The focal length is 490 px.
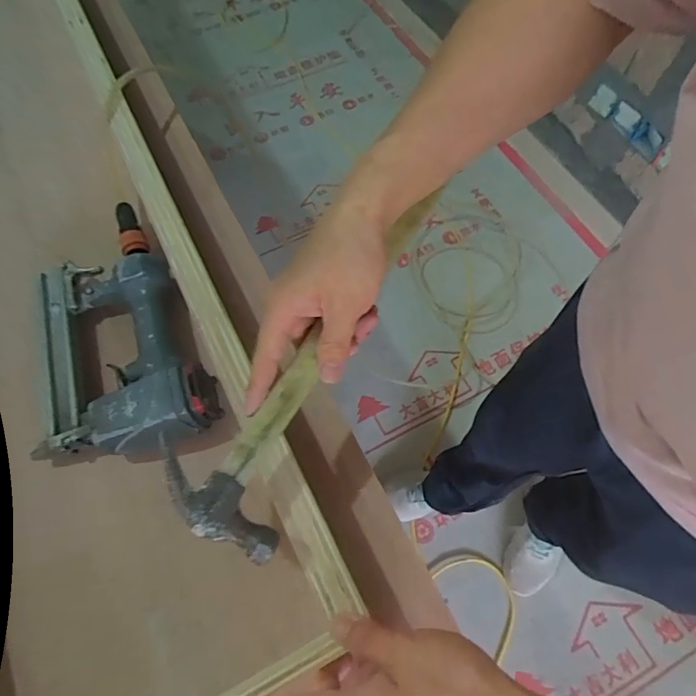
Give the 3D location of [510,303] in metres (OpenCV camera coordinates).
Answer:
(0.453, -0.124, 1.372)

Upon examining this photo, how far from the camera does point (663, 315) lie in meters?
0.304

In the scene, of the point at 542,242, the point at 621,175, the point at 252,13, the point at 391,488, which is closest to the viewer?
the point at 391,488

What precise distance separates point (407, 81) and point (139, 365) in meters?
1.645

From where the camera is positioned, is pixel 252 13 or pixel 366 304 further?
pixel 252 13

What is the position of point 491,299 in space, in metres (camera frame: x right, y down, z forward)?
(0.400, -0.136, 1.374)

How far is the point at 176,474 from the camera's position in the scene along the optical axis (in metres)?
0.334

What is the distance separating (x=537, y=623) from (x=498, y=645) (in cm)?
9.9

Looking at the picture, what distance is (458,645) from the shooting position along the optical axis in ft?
1.006

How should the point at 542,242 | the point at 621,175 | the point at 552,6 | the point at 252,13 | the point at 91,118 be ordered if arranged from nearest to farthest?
the point at 552,6 < the point at 91,118 < the point at 621,175 < the point at 542,242 < the point at 252,13

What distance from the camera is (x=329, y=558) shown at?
1.215ft

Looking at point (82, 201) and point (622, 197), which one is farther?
point (622, 197)

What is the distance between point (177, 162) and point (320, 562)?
496 mm

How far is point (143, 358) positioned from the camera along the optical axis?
471 millimetres

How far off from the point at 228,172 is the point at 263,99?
0.296 meters

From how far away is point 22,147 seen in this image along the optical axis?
0.645 m

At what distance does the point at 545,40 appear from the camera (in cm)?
32.1

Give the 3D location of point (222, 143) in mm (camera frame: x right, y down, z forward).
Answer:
(-400, -649, 1564)

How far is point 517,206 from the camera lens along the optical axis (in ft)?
4.925

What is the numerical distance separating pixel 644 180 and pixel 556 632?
1101 mm

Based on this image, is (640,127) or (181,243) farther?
(640,127)

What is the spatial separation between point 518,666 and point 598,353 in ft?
2.855

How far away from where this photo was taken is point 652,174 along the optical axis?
49.15 inches
